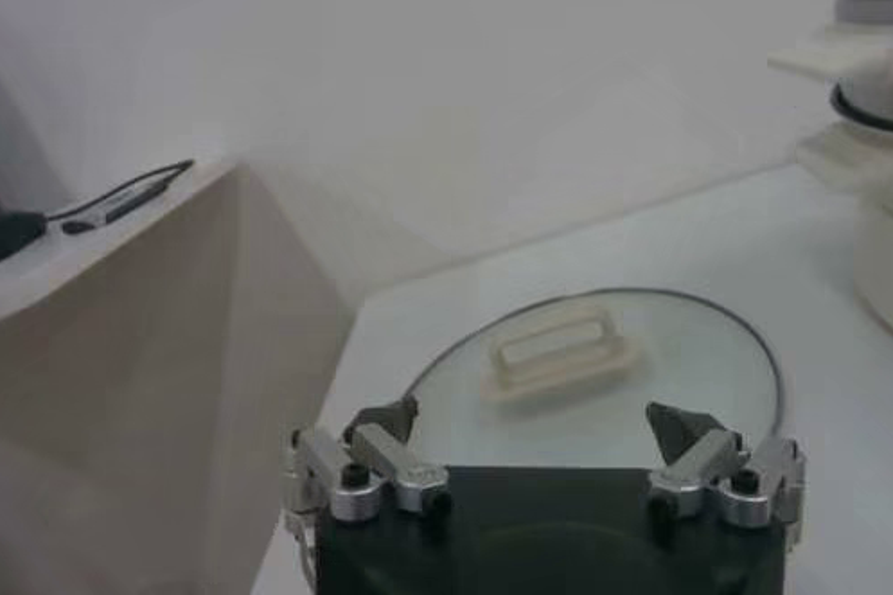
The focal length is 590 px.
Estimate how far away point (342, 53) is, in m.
0.591
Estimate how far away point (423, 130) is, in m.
0.627
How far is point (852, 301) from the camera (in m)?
0.418
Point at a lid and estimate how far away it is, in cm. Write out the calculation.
Position in the image: (534, 396)
Edges: (419, 378), (778, 378)
Span in pixels = 778 − 419 = 359 px
Actual span ≈ 27.6 cm
Depth = focal length × actual span ÷ span in pixels = 590 × 27.6 ÷ 359 = 45.4 cm
